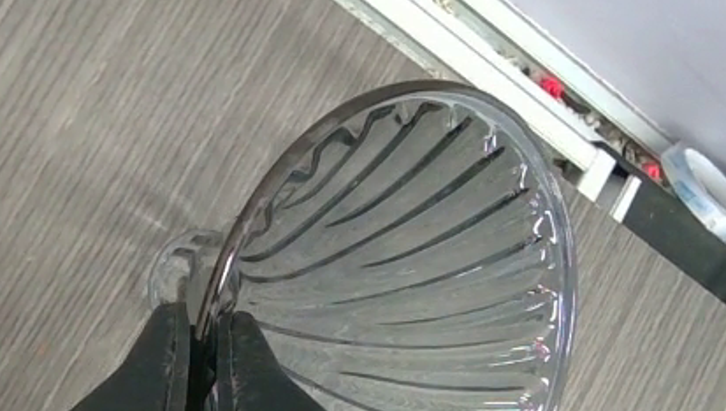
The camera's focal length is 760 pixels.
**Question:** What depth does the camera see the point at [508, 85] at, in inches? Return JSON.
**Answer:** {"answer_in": 12.1}

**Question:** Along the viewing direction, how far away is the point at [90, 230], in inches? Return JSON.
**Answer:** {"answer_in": 8.1}

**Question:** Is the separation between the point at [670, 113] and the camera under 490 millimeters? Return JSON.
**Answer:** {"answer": true}

